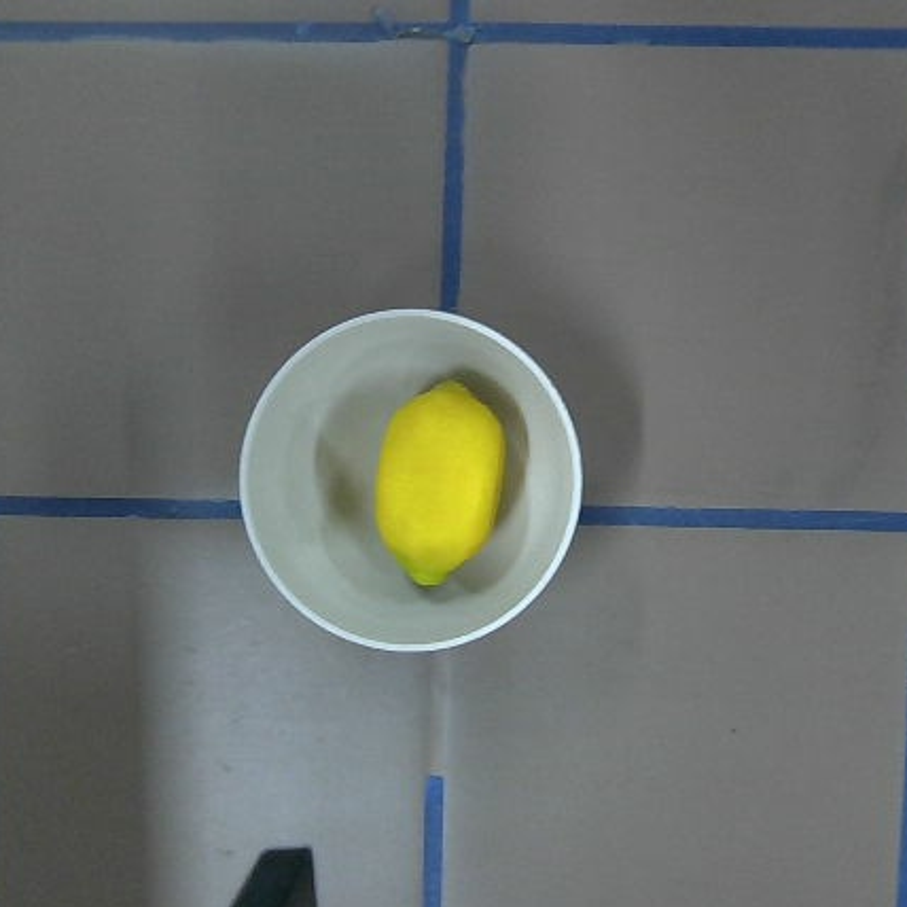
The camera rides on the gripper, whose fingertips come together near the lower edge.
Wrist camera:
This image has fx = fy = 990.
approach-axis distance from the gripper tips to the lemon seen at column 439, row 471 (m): 0.287
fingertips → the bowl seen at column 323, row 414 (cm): 34.5
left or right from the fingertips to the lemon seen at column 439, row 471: left
